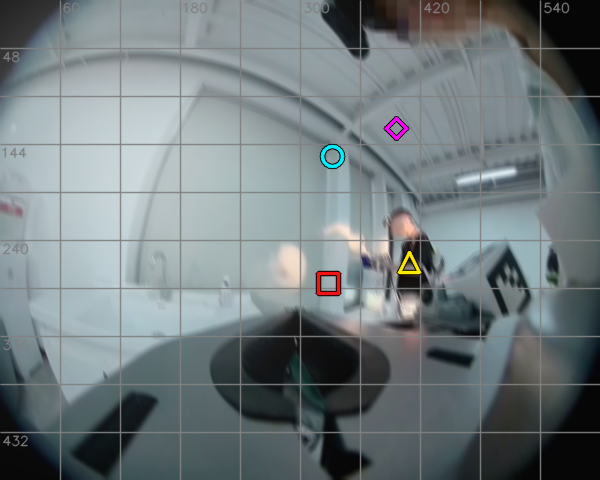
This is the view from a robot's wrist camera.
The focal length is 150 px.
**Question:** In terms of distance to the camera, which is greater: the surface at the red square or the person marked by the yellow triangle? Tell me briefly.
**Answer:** The surface at the red square is farther.

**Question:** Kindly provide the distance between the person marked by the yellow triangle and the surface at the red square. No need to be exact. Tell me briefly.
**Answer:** I get 76cm.

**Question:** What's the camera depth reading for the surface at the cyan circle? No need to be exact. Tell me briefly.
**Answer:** It's 162cm away.

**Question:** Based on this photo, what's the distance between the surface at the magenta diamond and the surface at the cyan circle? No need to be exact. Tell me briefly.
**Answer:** My estimate is 110cm.

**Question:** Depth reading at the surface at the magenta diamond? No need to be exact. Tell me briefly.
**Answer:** About 155cm from the camera.

